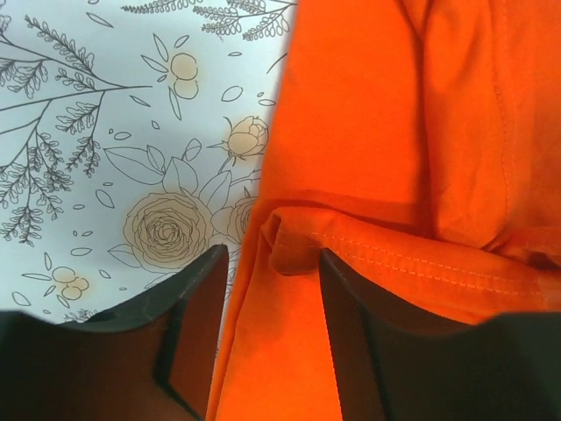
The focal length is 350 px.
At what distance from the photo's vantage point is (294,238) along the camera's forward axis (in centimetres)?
14.9

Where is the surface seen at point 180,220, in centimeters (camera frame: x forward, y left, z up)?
(15.8, 4.3, -0.3)

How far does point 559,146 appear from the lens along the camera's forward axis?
0.17 m

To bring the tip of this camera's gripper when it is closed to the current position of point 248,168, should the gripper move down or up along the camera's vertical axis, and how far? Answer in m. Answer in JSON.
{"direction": "up", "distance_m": 0.038}

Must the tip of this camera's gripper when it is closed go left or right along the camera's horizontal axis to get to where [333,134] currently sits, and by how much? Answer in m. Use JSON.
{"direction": "right", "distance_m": 0.028}

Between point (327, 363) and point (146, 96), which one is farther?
point (327, 363)

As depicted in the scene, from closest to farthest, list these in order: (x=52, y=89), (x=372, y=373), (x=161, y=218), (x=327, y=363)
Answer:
(x=372, y=373), (x=52, y=89), (x=161, y=218), (x=327, y=363)

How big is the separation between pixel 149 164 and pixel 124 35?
50 millimetres

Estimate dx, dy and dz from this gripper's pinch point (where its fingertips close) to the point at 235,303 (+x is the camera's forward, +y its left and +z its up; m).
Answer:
(0.020, 0.018, -0.026)

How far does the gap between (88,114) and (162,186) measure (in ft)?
0.13

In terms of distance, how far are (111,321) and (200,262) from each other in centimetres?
5.2

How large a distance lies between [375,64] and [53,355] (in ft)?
0.49

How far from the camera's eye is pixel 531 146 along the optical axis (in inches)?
6.44

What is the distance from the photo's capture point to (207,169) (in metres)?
0.15

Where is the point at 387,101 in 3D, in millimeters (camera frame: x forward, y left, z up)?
(151, -50, 49)

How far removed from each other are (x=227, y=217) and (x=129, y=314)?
0.09 metres

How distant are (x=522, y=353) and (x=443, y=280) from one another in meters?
0.13

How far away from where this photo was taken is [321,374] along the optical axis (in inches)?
7.55

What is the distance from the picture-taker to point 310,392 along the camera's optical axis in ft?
0.64

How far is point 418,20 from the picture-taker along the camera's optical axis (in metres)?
0.14

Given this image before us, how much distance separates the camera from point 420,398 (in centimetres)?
5.4

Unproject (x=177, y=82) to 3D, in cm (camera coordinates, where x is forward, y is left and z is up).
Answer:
(13.8, 3.9, 5.3)

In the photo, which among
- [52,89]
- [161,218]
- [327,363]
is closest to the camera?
[52,89]

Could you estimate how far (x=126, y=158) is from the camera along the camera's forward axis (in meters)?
0.14

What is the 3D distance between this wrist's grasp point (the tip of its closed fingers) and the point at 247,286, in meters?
0.03

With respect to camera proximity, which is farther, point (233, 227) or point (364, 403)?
point (233, 227)

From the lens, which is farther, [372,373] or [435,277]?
[435,277]
